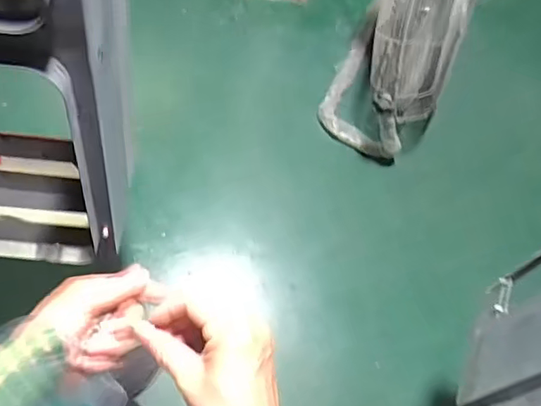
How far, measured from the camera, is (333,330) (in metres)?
1.303

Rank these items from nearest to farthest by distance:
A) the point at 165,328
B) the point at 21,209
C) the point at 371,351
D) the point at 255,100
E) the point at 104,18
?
the point at 165,328 < the point at 104,18 < the point at 21,209 < the point at 371,351 < the point at 255,100

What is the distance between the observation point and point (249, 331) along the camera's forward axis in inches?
13.04

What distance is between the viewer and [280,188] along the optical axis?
1.602 meters

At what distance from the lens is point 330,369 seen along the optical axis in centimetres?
126.6

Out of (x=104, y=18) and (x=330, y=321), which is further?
(x=330, y=321)

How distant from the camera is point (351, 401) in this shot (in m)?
1.225

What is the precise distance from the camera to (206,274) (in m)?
1.351

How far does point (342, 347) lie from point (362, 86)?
695 mm

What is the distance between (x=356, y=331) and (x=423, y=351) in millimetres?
150

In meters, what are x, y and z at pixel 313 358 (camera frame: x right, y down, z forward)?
(0.098, 0.372, 1.290)

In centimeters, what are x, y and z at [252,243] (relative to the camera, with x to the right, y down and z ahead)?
(-4.9, 10.3, 137.2)

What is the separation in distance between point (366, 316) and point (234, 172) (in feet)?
1.949

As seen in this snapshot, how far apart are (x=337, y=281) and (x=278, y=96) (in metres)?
0.607

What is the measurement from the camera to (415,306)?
134.9cm

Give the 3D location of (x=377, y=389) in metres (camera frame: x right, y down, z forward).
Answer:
(0.234, 0.417, 1.223)

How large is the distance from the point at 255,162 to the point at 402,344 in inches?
26.76

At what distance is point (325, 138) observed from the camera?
155.2cm

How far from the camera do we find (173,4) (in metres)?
1.667

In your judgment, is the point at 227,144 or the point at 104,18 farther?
the point at 227,144

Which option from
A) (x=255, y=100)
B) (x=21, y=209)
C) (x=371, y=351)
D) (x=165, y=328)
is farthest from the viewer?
(x=255, y=100)

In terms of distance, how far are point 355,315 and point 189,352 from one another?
101.7 centimetres

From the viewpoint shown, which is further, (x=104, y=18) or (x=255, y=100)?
(x=255, y=100)
